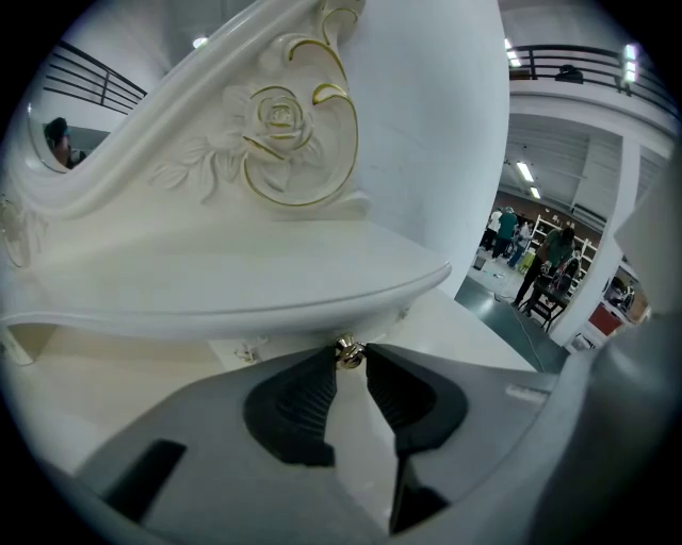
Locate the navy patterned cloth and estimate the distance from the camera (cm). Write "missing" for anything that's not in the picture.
missing
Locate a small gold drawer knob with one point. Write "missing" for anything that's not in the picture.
348,352
